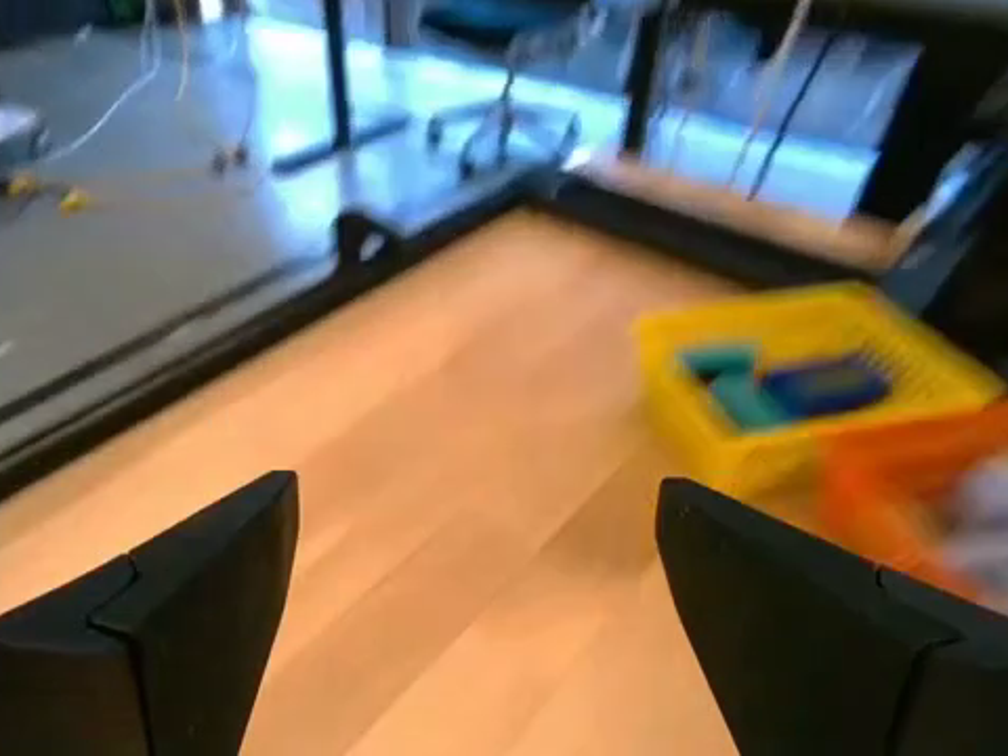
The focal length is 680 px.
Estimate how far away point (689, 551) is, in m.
0.09
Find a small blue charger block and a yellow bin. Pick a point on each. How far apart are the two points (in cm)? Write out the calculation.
Small blue charger block: pixel (828, 387), depth: about 39.3 cm
Yellow bin: pixel (817, 322), depth: about 42.9 cm
Difference in the image plane: about 4.4 cm
Depth difference = 42.9 - 39.3 = 3.6 cm
Straight-line distance = sqrt(difference in the image plane^2 + depth difference^2) = sqrt(4.4^2 + 3.6^2) = 5.7 cm
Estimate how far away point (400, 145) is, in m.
3.00
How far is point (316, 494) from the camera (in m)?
0.38
